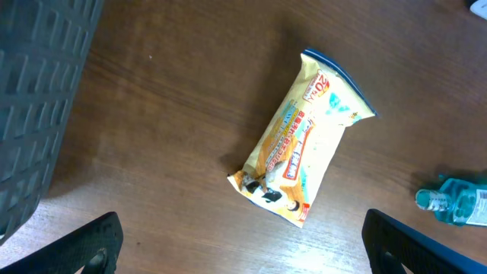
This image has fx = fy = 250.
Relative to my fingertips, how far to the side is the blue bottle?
right: 32.1 centimeters

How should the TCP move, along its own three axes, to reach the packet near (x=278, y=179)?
right: 4.0 centimeters, then down: 10.3 centimeters, then forward: 17.3 centimeters

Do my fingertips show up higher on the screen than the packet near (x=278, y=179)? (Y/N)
N

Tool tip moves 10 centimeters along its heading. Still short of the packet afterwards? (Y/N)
Y

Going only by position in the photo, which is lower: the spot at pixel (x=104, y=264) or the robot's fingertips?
the spot at pixel (x=104, y=264)

